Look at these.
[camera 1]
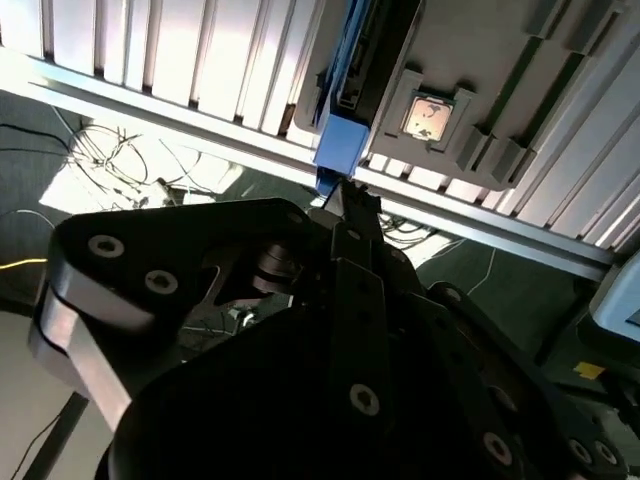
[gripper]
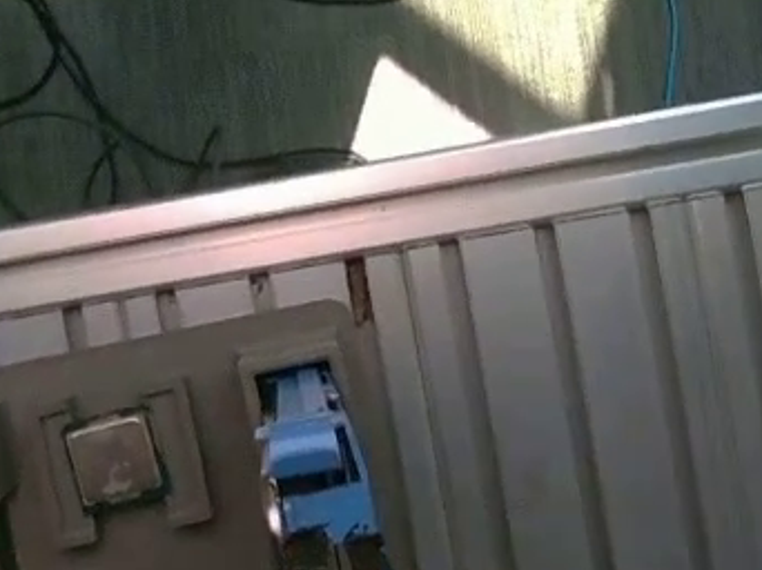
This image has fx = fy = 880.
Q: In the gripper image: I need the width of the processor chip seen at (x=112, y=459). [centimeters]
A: 3.4 centimetres
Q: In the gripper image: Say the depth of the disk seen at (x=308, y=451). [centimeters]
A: 20.3 centimetres
